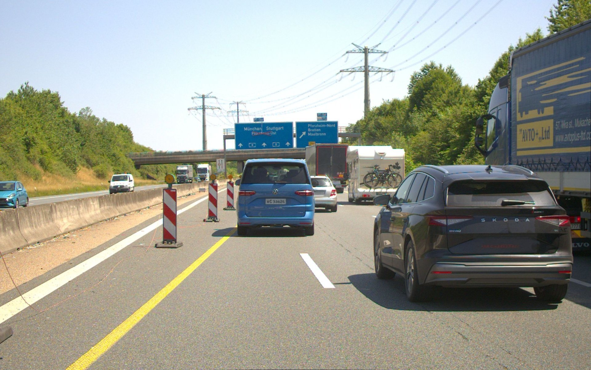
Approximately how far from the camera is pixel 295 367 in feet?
27.3

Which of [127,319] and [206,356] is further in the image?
[127,319]

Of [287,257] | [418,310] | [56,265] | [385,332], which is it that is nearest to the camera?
[385,332]

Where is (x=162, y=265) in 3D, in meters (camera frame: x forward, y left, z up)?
(17.39, 2.15, -1.37)

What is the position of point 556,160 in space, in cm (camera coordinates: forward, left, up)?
(1944, -484, 38)

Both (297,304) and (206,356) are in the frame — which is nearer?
(206,356)

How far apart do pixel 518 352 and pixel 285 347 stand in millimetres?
2018

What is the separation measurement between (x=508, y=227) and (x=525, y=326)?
111 centimetres

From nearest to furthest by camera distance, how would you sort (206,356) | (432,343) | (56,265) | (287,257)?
(206,356), (432,343), (56,265), (287,257)

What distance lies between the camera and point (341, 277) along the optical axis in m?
15.7

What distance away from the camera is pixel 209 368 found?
8390 mm

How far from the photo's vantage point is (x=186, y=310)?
1165 centimetres

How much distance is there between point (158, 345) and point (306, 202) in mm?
15467

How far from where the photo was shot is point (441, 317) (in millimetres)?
11283

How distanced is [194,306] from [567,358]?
4768 mm

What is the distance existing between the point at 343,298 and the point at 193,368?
5.13 meters

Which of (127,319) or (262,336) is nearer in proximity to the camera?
(262,336)

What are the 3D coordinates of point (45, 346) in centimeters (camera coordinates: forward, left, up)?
(929, 219, -144)

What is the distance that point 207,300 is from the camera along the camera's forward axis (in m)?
12.7

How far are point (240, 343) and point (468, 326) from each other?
8.17 feet

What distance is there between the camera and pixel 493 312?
11547 millimetres

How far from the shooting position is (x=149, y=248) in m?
21.2

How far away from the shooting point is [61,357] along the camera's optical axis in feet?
28.4
